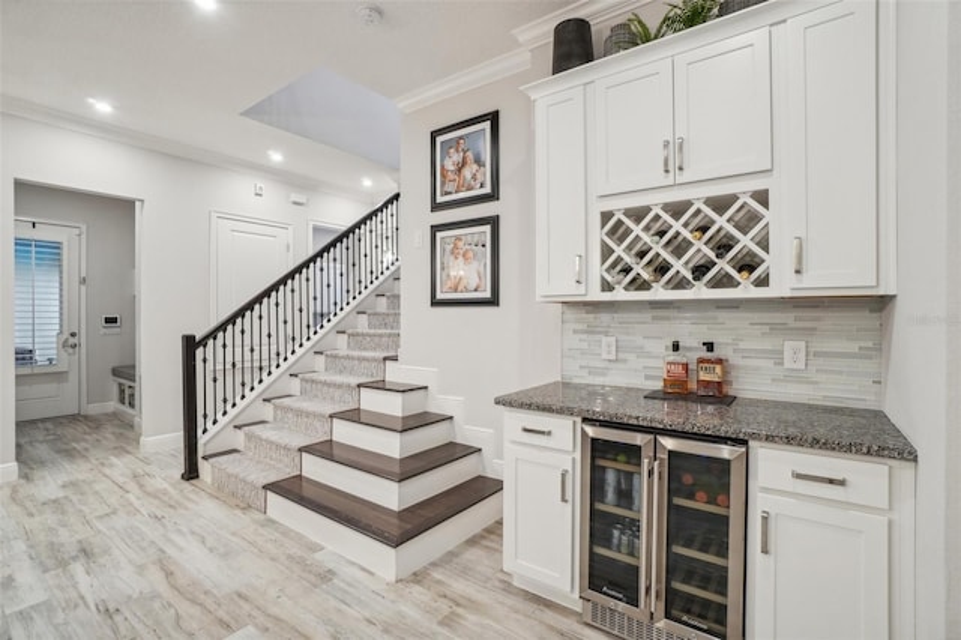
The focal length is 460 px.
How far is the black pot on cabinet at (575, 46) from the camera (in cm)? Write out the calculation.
Edge pixels: (572, 18), (572, 68)
True size ≈ 26.4 cm
Apparent size = 68 − 18 = 50 px
Depth = focal length × true size ÷ apparent size = 460 × 26.4 ÷ 50 = 242.9 cm
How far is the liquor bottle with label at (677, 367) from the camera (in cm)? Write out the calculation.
Edge pixels: (676, 340), (676, 393)
True size ≈ 25.8 cm
Apparent size = 393 − 340 = 53 px
Depth = focal length × true size ÷ apparent size = 460 × 25.8 ÷ 53 = 223.9 cm
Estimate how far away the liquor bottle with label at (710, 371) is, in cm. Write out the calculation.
Edge pixels: (710, 341), (710, 396)
True size ≈ 25.3 cm
Apparent size = 396 − 341 = 55 px
Depth = focal length × true size ÷ apparent size = 460 × 25.3 ÷ 55 = 211.6 cm
